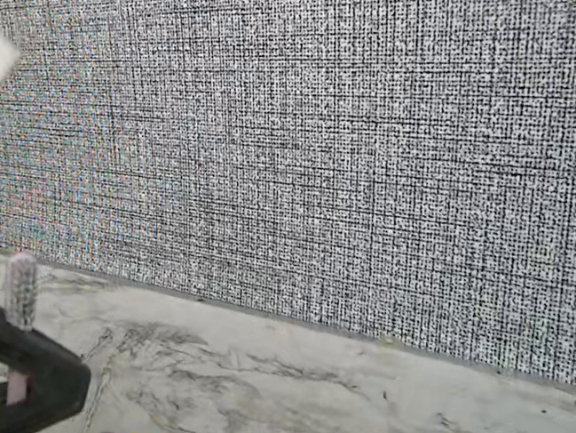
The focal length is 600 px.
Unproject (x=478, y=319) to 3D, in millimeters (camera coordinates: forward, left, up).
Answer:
(582, -153, -79)

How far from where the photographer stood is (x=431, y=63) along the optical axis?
535mm

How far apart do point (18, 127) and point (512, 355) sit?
0.589 metres

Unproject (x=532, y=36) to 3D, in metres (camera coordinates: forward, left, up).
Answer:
(0.505, -0.175, 0.130)

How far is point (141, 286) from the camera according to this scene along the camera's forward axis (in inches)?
28.43

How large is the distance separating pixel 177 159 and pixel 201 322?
0.171 metres

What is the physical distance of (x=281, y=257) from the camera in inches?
25.09

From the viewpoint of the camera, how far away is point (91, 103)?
0.668 metres

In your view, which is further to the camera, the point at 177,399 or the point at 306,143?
the point at 306,143

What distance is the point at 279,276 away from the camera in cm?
64.5

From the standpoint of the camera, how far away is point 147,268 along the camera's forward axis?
0.706m

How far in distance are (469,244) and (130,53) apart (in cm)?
37.7

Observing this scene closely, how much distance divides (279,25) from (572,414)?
0.384m

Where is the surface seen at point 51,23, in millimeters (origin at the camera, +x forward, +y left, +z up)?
(653, 282, 215)

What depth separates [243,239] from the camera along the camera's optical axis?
648 millimetres

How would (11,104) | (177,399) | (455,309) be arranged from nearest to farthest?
1. (177,399)
2. (455,309)
3. (11,104)

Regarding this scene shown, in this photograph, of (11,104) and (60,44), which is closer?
(60,44)

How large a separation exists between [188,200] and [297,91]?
0.172 meters

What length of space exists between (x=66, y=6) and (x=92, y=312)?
335mm

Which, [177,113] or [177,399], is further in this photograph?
[177,113]

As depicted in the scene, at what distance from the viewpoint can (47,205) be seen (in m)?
0.741

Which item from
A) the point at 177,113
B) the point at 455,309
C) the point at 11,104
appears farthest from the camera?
the point at 11,104

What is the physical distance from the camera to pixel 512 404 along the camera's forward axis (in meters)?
0.566
